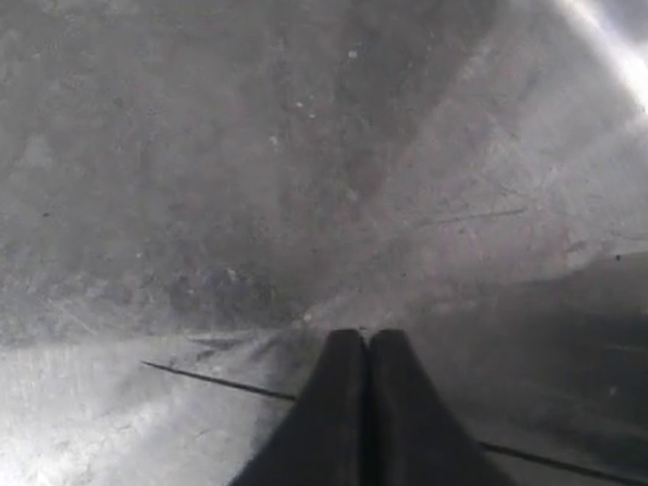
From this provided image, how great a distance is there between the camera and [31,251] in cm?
16.1

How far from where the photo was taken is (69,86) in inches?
6.56

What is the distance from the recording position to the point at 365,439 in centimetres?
9.3

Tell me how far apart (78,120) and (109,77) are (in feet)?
0.040

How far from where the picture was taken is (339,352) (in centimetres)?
10.7

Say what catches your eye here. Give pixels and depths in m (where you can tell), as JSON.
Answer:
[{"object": "plate", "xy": [258, 92], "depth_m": 0.171}, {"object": "thin blade", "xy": [220, 380]}]

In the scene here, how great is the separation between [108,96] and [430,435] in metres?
0.116

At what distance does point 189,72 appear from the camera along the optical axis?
170 millimetres

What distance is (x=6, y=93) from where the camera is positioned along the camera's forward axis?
16.5 centimetres

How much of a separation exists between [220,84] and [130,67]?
0.068 feet

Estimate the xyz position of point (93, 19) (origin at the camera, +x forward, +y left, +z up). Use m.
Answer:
(0.169, 0.053, 0.052)

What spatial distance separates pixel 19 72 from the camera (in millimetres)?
166

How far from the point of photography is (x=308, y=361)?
0.166m

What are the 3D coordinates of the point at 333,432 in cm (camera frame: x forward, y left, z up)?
(8.7, -0.1, -2.2)
